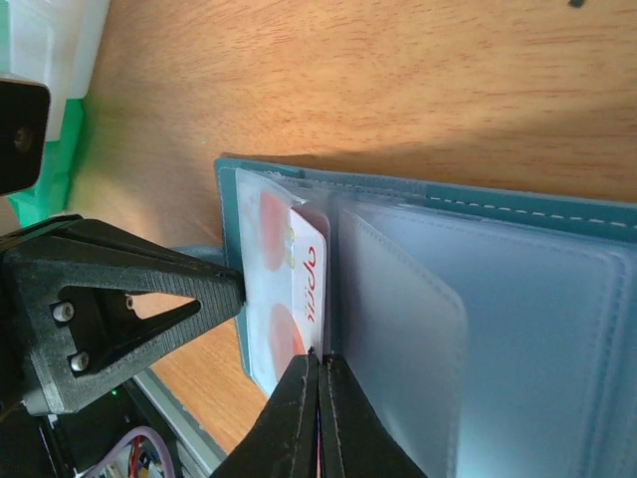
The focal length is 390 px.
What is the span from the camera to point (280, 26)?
0.378 feet

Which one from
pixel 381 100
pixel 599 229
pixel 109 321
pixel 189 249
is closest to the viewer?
pixel 599 229

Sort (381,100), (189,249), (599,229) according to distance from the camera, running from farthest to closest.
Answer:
(189,249), (381,100), (599,229)

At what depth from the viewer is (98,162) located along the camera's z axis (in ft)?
0.97

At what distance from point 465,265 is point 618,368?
0.03 m

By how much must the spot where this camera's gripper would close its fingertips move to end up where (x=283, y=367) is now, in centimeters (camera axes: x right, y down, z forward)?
(-1.2, 1.4, 4.7)

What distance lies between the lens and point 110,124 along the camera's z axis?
0.25 meters

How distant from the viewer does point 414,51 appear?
0.09 metres

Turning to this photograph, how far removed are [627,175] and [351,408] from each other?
6.0cm

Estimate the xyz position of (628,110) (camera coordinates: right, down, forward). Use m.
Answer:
(0.050, -0.020, 0.062)

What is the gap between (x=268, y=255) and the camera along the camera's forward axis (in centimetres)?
13.6

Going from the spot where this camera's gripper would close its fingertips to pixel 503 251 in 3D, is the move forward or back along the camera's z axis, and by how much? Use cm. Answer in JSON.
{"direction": "back", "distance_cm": 2.3}

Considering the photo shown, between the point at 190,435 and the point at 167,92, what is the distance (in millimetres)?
264

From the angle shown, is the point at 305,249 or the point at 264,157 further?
the point at 264,157

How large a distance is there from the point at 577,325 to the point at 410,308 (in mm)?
34

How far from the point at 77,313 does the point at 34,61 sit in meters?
0.14

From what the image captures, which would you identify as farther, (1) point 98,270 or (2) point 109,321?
(2) point 109,321

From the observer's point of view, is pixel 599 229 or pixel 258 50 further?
pixel 258 50

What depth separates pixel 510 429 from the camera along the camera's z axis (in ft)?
0.26

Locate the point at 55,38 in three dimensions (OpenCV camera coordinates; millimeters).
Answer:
(-119, -91, 178)

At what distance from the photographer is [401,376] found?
100 mm

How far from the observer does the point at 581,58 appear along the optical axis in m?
0.07

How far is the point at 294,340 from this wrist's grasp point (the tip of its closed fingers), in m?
0.03

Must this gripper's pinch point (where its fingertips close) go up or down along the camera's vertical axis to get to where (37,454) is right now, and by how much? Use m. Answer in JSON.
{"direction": "down", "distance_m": 0.150}

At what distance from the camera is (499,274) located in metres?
0.07

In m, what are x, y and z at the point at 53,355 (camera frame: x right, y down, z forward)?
(-0.096, 0.043, 0.141)
